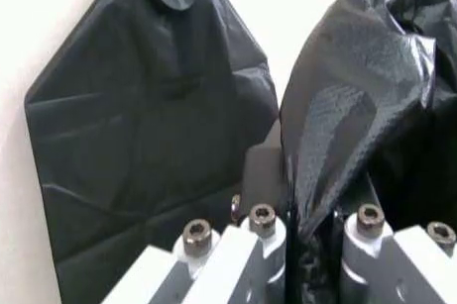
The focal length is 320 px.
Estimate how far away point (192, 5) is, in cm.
38.5
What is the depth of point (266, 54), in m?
0.487
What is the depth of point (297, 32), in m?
0.528
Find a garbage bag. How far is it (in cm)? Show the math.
Position in the image: (150, 104)
Opposite edges: (30, 131), (273, 85)
Size in pixels = √((273 − 30)² + (131 − 85)²) = 247 px
Physical size ≈ 29.9 cm
Distance from the camera = focal length × physical size ÷ size in pixels = 320 × 29.9 ÷ 247 = 38.7 cm
